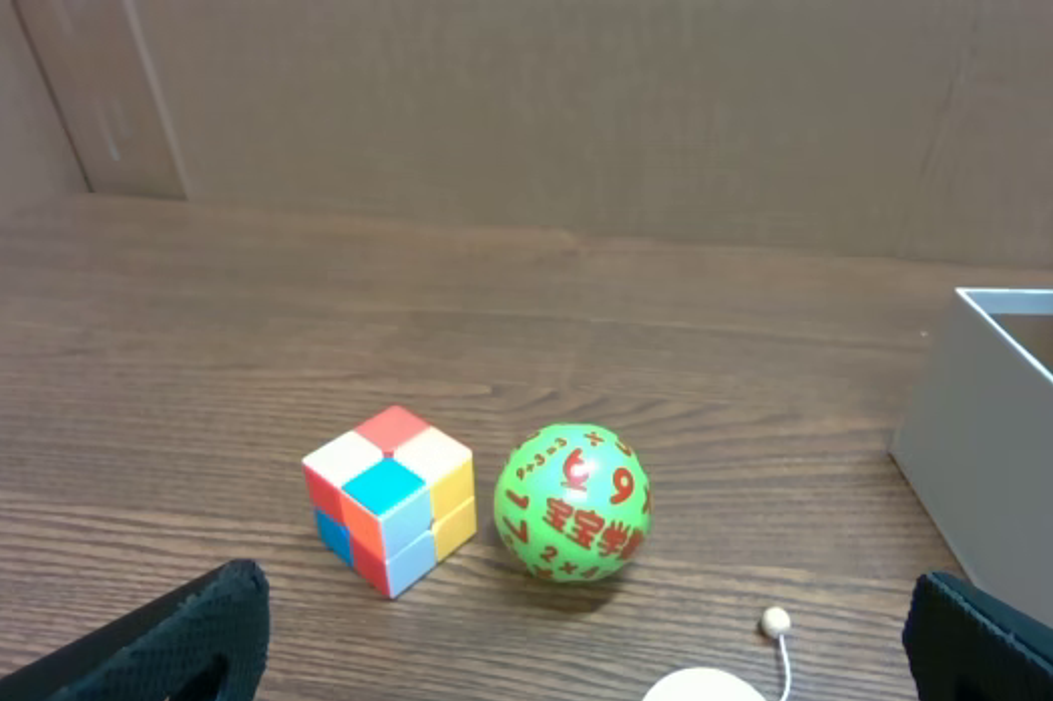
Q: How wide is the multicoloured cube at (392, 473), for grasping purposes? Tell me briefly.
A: To grasp the multicoloured cube at (392, 473), the gripper must open about 7.2 centimeters.
